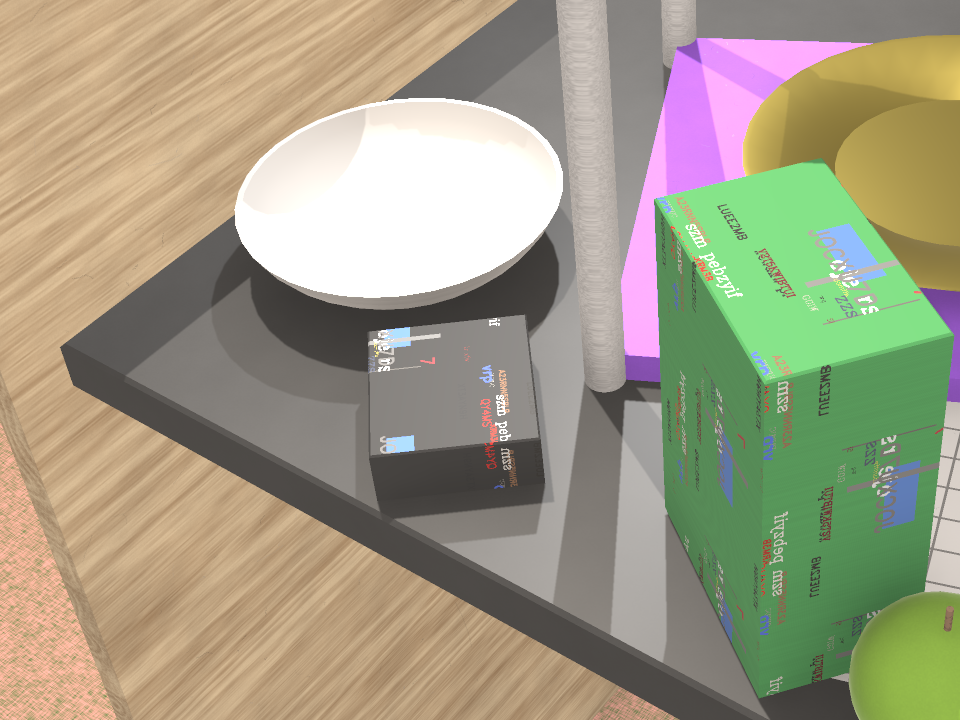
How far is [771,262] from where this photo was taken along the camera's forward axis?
56.3 centimetres

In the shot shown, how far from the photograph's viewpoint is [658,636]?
653 mm

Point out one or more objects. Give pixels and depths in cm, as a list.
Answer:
- bowl [399, 202]: 86.6 cm

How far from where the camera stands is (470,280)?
0.768 metres

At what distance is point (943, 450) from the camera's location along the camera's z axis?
70.9cm

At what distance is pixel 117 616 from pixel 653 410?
40.0cm

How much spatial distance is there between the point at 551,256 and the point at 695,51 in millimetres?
169

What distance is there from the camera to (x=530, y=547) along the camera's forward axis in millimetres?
693

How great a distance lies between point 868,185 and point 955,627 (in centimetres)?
29.9

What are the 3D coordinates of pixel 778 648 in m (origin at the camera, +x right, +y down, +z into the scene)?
(0.105, 0.102, 0.609)

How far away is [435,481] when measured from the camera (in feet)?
2.339

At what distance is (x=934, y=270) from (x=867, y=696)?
242 millimetres

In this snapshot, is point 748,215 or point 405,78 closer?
point 748,215

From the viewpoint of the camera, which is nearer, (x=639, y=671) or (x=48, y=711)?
(x=639, y=671)

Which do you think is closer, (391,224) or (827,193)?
(827,193)

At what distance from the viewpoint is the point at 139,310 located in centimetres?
82.9

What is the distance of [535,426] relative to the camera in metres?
0.705

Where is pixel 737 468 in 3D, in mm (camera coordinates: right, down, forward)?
(86, 36, 576)
